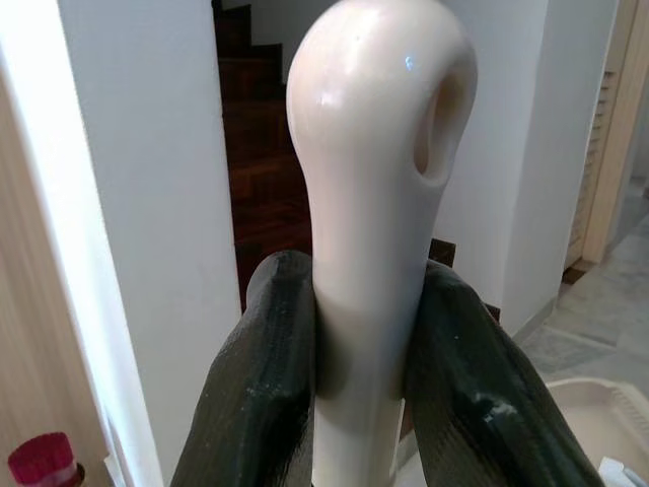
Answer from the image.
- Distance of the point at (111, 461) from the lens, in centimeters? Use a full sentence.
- Seen from the camera, the point at (111, 461) lies at a depth of 93.2 centimeters.
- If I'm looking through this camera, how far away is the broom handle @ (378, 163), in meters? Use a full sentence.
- From where the picture was taken, the broom handle @ (378, 163) is about 0.059 meters away.
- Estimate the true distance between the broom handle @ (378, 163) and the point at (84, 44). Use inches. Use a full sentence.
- The segment joining the broom handle @ (378, 163) and the point at (84, 44) has a length of 15.7 inches.
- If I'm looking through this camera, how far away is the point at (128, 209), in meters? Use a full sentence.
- From where the picture was taken, the point at (128, 209) is about 0.420 meters away.
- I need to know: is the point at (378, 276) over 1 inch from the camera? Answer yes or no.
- yes
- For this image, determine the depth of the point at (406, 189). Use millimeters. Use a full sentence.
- In this image, the depth of the point at (406, 189) is roughly 62 millimeters.
